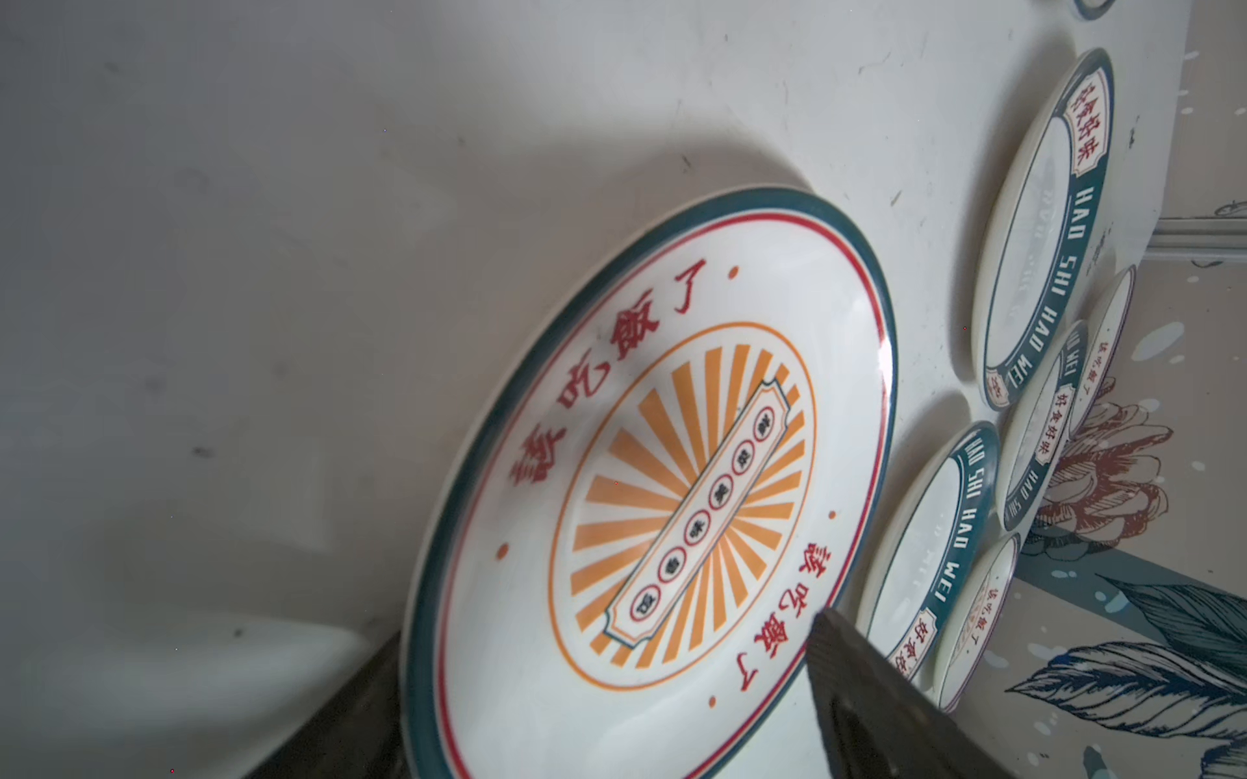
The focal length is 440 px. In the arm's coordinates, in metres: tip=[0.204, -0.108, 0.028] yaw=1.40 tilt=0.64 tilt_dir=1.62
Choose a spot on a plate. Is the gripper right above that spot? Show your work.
Plate: at (638, 556)
Spot straight below the gripper: (588, 597)
Offset right in the image ≈ 0.017 m
Offset up in the image ≈ 0.001 m
Image right, in the arm's axes = (cos(yaw), sin(yaw)) = (cos(1.40), sin(1.40)) = (0.170, 0.985)
Image up, in the arm's axes = (-sin(yaw), cos(yaw)) = (-0.985, 0.170)
Move = offset right × image right + offset up × image up = 0.017 × (0.170, 0.985) + 0.001 × (-0.985, 0.170) = (0.002, 0.017) m
Target = tip + move = (0.204, -0.108) + (0.002, 0.017) = (0.206, -0.091) m
Distance to move = √(0.002² + 0.017²) = 0.017 m
Lined up (within 0.02 m)? 0.017 < 0.02, so yes
